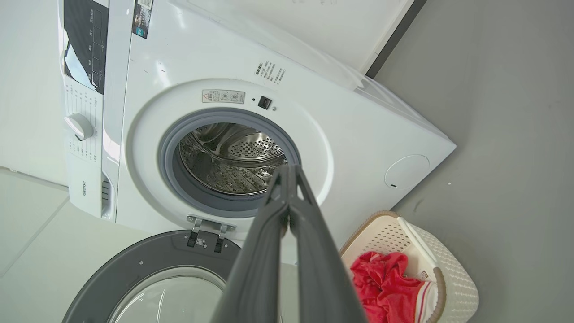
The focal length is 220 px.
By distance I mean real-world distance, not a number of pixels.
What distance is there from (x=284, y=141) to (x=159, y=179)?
1.114 feet

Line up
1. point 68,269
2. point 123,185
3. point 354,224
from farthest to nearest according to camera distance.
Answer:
1. point 68,269
2. point 354,224
3. point 123,185

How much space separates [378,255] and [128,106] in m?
0.670

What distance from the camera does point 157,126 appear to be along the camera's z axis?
46.8 centimetres

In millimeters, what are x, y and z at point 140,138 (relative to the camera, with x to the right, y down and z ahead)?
(-313, -46, 483)

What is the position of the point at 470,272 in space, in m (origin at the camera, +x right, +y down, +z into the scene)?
(0.384, 0.233, 0.440)

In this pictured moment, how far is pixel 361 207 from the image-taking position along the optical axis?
24.63 inches

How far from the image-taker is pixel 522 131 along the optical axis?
433 mm

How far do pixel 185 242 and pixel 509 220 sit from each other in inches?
28.93

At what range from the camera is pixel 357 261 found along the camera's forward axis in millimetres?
593

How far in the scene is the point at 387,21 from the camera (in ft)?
2.852

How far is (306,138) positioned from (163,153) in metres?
0.330

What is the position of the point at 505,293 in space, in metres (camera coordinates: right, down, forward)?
(0.403, 0.244, 0.377)

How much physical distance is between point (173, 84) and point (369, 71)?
864mm

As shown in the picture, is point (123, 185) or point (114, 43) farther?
point (123, 185)

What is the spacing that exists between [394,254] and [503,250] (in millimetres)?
220

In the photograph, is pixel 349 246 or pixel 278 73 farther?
pixel 349 246

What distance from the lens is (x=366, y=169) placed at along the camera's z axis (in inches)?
21.36

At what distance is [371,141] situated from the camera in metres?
0.494

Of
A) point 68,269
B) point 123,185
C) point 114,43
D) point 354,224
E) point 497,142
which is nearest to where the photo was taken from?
point 114,43

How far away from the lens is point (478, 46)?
57.9cm

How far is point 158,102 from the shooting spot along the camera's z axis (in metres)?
0.433

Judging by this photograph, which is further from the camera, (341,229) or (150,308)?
(341,229)
